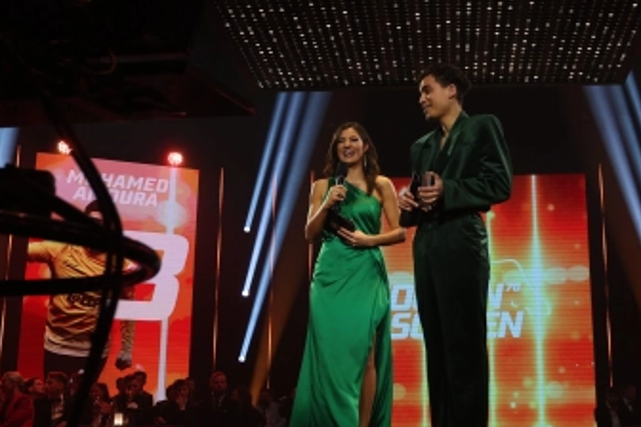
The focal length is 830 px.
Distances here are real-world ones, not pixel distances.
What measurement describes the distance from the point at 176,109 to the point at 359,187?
300 cm

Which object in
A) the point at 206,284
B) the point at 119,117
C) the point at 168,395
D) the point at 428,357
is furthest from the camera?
the point at 206,284

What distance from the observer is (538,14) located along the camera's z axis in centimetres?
614

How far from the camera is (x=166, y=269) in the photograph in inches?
494

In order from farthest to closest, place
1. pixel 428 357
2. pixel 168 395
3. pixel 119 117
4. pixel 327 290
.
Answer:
1. pixel 168 395
2. pixel 327 290
3. pixel 428 357
4. pixel 119 117

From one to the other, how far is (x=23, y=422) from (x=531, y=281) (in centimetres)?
746

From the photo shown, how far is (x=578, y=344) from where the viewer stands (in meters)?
11.7

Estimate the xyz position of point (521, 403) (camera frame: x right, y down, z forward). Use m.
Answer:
(2.89, 2.73, 11.67)

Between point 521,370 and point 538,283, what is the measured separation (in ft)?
4.28

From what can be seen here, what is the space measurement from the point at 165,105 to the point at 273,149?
1166 centimetres

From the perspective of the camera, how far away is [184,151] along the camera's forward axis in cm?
1295

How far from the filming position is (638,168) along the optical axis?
477 inches

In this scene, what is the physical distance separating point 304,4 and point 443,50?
1.33m

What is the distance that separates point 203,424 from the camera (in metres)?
10.1

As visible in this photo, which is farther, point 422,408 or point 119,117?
point 422,408

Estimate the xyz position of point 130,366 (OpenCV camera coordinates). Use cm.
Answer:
(-263, 216, 1211)

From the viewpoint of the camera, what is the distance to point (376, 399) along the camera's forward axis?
4096 mm

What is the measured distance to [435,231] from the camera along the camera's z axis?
10.9ft

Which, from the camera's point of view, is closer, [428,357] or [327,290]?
[428,357]

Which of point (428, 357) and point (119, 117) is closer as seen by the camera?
point (119, 117)

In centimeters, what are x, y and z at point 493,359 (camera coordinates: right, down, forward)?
(250, 212, 1182)

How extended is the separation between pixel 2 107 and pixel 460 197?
2.19 m

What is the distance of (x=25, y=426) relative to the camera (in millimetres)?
6962
